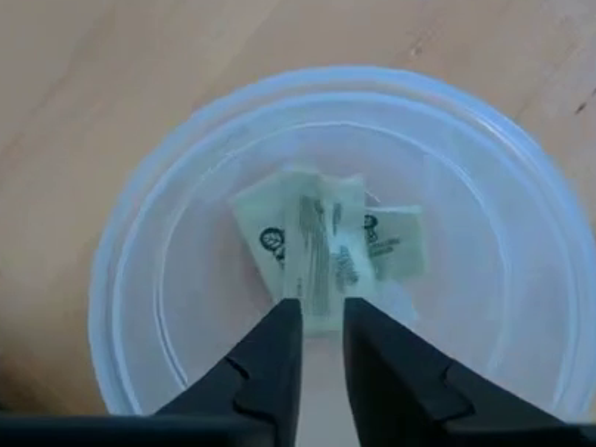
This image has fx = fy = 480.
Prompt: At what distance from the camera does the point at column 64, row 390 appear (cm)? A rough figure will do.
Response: 18cm

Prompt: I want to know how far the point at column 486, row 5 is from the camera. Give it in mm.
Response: 178mm

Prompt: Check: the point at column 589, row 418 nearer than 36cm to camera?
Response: yes

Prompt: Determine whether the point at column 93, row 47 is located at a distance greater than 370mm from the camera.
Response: no

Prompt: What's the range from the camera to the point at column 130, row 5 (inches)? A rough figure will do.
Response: 7in

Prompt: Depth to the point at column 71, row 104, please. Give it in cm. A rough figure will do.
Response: 17cm

